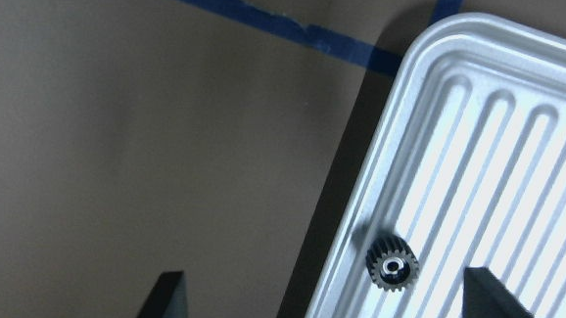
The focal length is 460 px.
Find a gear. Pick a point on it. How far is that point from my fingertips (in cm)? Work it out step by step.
Where the fingertips would meet: pixel (321, 280), depth ≈ 16.0 cm
Gear: pixel (391, 260), depth ≈ 19.9 cm
Ahead = object depth - fingertip depth = 19.9 - 16.0 = 3.9 cm
Right of the fingertips ≈ 3.3 cm
Down from the fingertips ≈ 0.5 cm
Total distance = √(ahead² + right² + down²) = √(3.9² + 3.3² + 0.5²) = 5.1 cm
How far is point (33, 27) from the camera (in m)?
0.191
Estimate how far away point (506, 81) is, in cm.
19.3
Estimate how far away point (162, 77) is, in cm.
19.5
